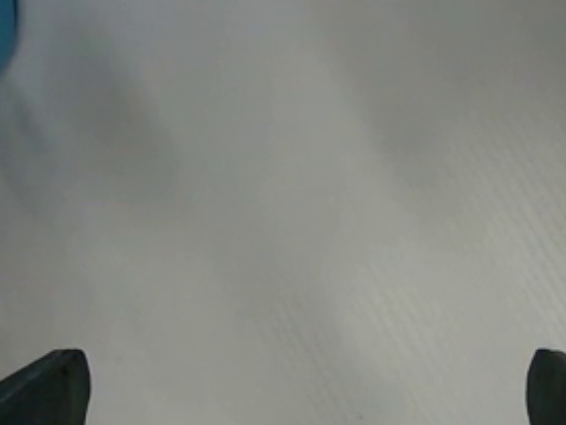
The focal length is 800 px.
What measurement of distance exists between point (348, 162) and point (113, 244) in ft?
0.418

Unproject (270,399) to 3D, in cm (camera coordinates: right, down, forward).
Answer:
(-0.5, 7.4, 31.5)

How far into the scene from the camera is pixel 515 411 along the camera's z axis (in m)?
0.251

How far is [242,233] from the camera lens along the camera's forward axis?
296 millimetres

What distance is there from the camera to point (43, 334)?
1.291 ft

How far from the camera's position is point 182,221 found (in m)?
0.312

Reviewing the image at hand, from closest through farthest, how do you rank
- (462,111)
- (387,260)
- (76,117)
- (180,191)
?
(462,111)
(387,260)
(180,191)
(76,117)

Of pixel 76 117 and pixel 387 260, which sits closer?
pixel 387 260

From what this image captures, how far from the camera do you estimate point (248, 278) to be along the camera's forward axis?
301 millimetres

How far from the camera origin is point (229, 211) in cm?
29.6

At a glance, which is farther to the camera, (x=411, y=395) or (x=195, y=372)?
(x=195, y=372)

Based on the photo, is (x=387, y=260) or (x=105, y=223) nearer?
(x=387, y=260)

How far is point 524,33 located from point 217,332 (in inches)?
6.67

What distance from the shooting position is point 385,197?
0.835 feet

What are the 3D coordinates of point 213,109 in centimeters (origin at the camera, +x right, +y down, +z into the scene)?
(-2.4, -3.6, 28.5)

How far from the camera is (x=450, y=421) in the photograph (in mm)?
267

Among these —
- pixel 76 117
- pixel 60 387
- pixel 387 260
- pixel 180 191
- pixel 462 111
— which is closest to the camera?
pixel 60 387

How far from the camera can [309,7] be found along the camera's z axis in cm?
25.0

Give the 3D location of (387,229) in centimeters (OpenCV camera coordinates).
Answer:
(3.4, 0.6, 25.8)

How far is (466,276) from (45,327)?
228 mm

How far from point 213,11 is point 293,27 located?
3.2cm

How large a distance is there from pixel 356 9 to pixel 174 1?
7.2 centimetres
